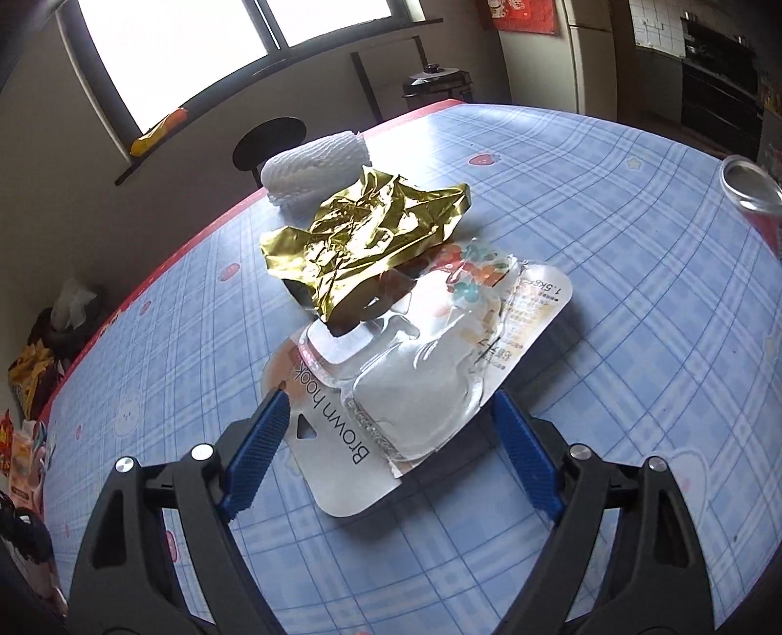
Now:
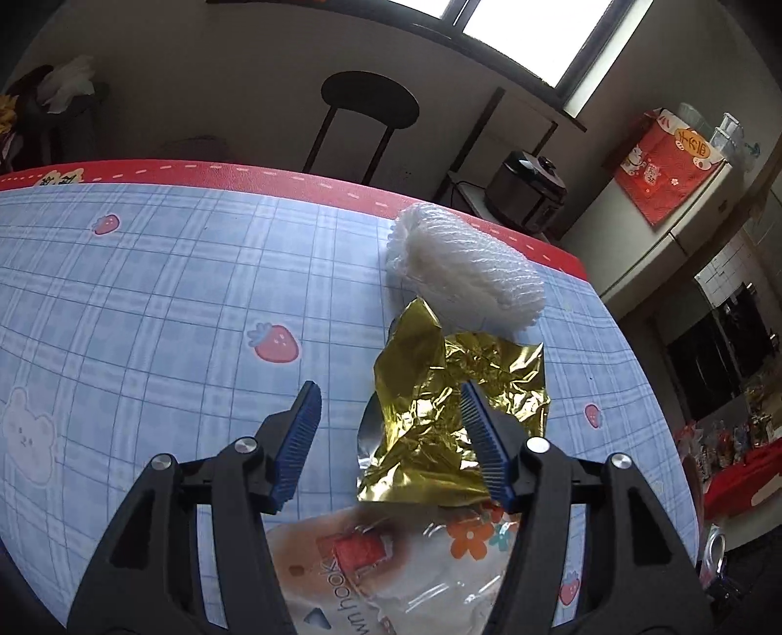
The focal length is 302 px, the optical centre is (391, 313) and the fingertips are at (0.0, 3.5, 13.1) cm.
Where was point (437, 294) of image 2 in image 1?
[301, 193]
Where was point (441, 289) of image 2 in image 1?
[298, 188]
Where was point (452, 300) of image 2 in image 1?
[309, 188]
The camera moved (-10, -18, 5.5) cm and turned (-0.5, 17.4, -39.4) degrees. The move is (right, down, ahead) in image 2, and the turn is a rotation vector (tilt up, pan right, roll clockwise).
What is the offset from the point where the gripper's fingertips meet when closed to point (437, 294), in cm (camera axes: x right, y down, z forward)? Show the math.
Match in image 1: (301, 193)
Lens distortion: too large to triangulate
Depth by eye ≈ 19.7 cm
Right of the camera = (x - centre x) · depth / focal length = (437 - 391) · 19.7 / 302 = 3.0 cm
Down from the camera = (y - centre y) · depth / focal length = (294 - 313) · 19.7 / 302 = -1.2 cm
Offset = (right, down, depth) - fingertips = (3.0, -1.2, 19.7) - (0.0, 3.5, 13.1) = (3.0, -4.7, 6.6) cm
Between the fingers? no
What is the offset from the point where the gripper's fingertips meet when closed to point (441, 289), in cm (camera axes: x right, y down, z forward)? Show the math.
Match in image 1: (298, 188)
Lens distortion: too large to triangulate
Depth by eye ≈ 19.5 cm
Right of the camera = (x - centre x) · depth / focal length = (441 - 391) · 19.5 / 302 = 3.2 cm
Down from the camera = (y - centre y) · depth / focal length = (289 - 313) · 19.5 / 302 = -1.5 cm
Offset = (right, down, depth) - fingertips = (3.2, -1.5, 19.5) - (0.0, 3.5, 13.1) = (3.2, -5.0, 6.4) cm
Between the fingers? no
